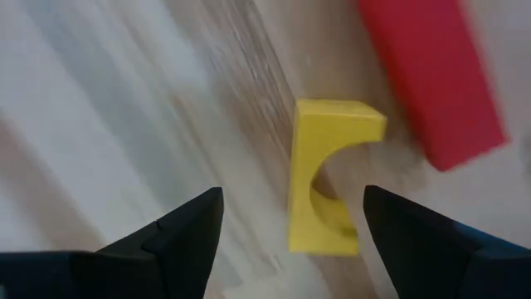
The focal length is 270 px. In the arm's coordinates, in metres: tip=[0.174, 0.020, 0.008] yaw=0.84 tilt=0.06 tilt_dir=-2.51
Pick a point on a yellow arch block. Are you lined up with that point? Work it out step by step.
Yellow arch block: at (303, 173)
Spot straight below the gripper: (292, 199)
Gap right in the image: about 0.004 m
Gap up in the image: about 0.015 m
Image right, in the arm's axes = (cos(yaw), sin(yaw)) = (cos(0.84), sin(0.84)) = (0.667, 0.745)
Image up, in the arm's axes = (-sin(yaw), cos(yaw)) = (-0.745, 0.667)
Move = gap right * image right + gap up * image up = 0.004 * (0.667, 0.745) + 0.015 * (-0.745, 0.667) = (-0.009, 0.013) m
New position = tip + move = (0.174, 0.020) + (-0.009, 0.013) = (0.165, 0.033) m
Distance to move = sqrt((-0.009)^2 + 0.013^2) = 0.016 m
Lined up (within 0.02 m)? 0.016 < 0.02, so yes
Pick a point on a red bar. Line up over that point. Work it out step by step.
Red bar: at (431, 79)
Spot straight below the gripper: (292, 199)
Gap right in the image: about 0.051 m
Gap up in the image: about 0.047 m
Image right, in the arm's axes = (cos(yaw), sin(yaw)) = (cos(0.84), sin(0.84)) = (0.667, 0.745)
Image up, in the arm's axes = (-sin(yaw), cos(yaw)) = (-0.745, 0.667)
Move = gap right * image right + gap up * image up = 0.051 * (0.667, 0.745) + 0.047 * (-0.745, 0.667) = (-0.001, 0.069) m
New position = tip + move = (0.174, 0.020) + (-0.001, 0.069) = (0.173, 0.089) m
Distance to move = sqrt((-0.001)^2 + 0.069^2) = 0.069 m
Lined up before moving (within 0.02 m)? 0.069 >= 0.02, so no
